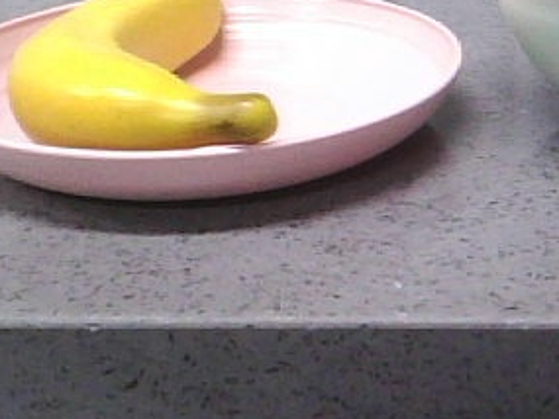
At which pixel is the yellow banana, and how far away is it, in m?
(104, 75), 0.285 m
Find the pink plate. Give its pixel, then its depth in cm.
(348, 71), 42.9 cm
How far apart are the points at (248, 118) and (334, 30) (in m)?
0.177
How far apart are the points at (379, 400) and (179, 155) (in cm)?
9.1
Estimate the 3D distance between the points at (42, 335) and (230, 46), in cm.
22.3
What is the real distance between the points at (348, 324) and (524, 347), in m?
0.047
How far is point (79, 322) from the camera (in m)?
0.253
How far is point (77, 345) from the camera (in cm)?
25.4
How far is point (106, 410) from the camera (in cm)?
26.2
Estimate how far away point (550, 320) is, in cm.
25.2
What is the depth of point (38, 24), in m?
0.414
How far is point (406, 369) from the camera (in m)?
0.256
